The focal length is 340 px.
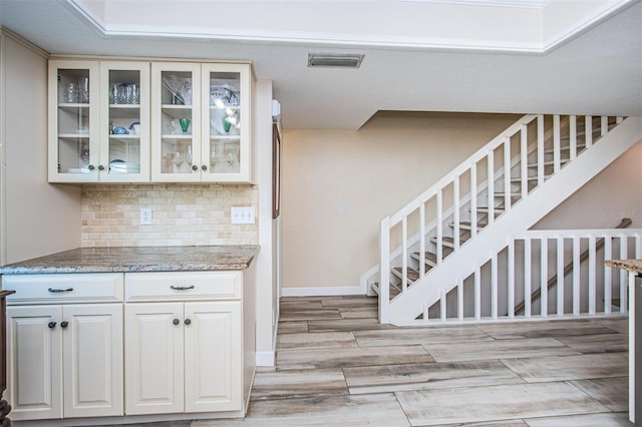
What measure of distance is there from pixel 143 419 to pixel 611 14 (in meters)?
3.09

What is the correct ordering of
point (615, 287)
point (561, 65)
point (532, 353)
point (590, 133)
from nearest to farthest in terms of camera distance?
point (561, 65) < point (532, 353) < point (590, 133) < point (615, 287)

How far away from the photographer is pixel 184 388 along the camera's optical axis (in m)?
1.73

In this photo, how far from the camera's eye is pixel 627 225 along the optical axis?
4316mm

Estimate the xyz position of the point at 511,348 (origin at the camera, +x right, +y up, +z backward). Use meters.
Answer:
(1.52, -1.08, -2.69)

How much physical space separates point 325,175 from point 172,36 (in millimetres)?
2569

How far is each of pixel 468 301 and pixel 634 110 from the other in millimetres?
2596

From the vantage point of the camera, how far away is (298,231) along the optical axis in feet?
13.7

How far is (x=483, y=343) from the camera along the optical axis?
2.79 m

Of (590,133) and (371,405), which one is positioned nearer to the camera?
(371,405)

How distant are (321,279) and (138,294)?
2.71 meters

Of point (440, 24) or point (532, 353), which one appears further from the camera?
point (532, 353)

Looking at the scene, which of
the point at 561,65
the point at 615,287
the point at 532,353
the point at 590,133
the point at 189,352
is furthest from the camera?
the point at 615,287

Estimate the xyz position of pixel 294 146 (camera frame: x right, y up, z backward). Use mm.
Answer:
(-327, 820, -4129)

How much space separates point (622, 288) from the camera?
11.2 ft

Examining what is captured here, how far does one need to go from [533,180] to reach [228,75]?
3484mm

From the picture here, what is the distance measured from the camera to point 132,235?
2.31 metres

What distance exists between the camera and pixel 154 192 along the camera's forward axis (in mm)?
2330

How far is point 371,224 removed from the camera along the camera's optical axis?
4.24 meters

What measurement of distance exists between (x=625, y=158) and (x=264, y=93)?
4.74m

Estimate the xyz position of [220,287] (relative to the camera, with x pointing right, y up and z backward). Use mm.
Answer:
(-519, -379, -1729)

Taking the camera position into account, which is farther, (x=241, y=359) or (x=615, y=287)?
(x=615, y=287)

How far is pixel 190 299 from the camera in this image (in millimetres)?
1714
